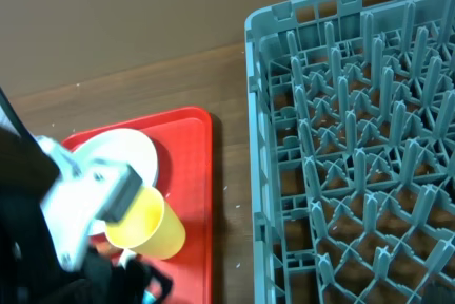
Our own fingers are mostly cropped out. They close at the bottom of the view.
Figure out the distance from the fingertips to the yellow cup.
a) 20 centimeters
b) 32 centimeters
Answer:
b) 32 centimeters
